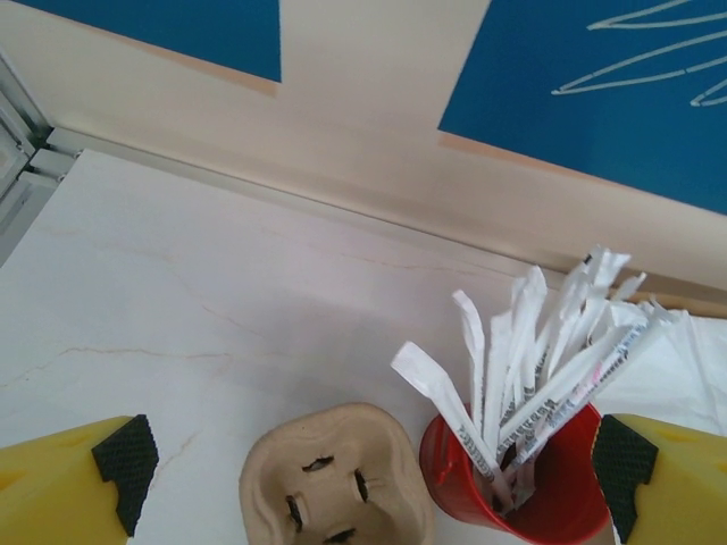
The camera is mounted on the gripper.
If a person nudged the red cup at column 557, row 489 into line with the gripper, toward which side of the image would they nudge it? Left
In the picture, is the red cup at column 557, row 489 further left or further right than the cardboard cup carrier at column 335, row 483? Right
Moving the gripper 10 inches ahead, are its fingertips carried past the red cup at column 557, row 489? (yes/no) Yes
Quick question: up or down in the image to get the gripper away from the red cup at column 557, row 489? Up
